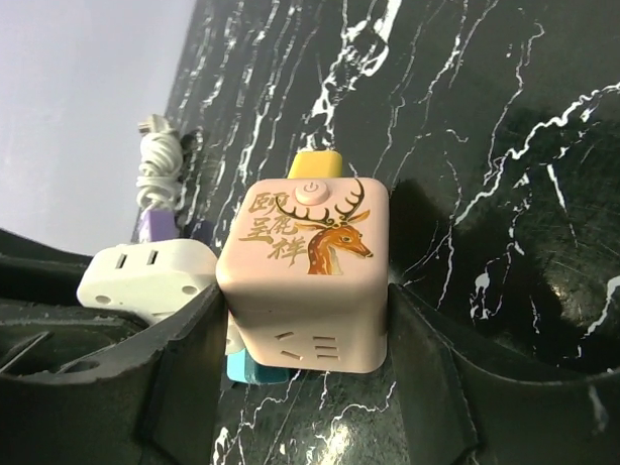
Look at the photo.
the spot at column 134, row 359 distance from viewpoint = 78 millimeters
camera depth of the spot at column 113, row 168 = 732 millimeters
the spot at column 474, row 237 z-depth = 164 millimeters
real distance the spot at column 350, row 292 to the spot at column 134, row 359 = 62 millimeters
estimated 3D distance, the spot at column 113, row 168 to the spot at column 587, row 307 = 770 millimeters
